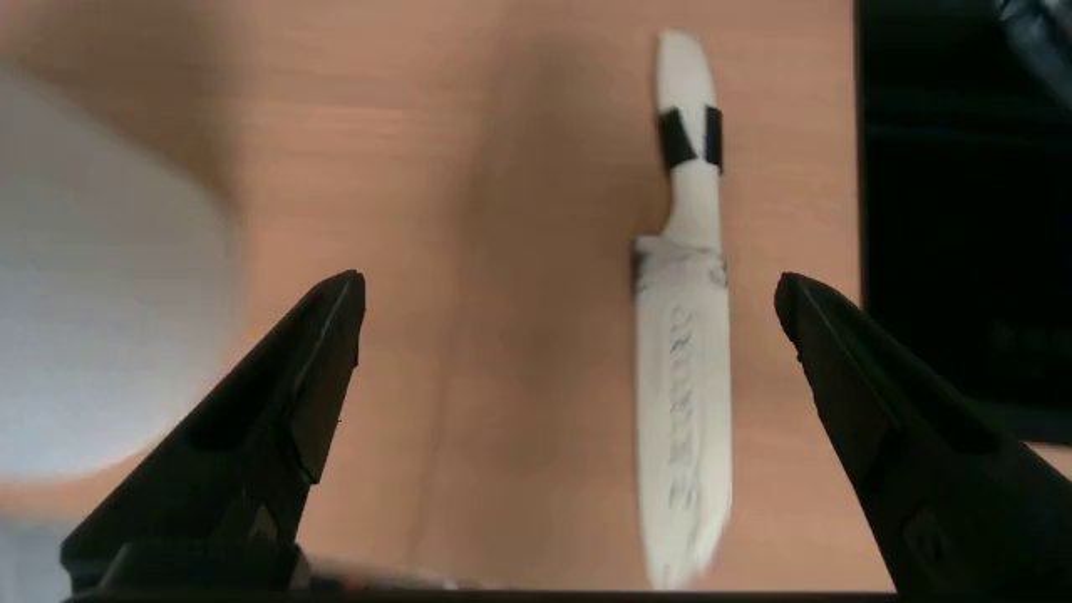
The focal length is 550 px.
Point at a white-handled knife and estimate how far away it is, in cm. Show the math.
Position in the image: (682, 285)
Edges: (639, 309), (728, 308)
Span in the image = √((728 - 639)² + (309 - 308)²) = 89 px
Real span ≈ 4.3 cm
Depth = focal length × real span / span in the image = 550 × 4.3 / 89 = 26.6 cm
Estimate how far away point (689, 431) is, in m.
0.235
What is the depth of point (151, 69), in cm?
33.1
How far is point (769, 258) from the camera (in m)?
0.267
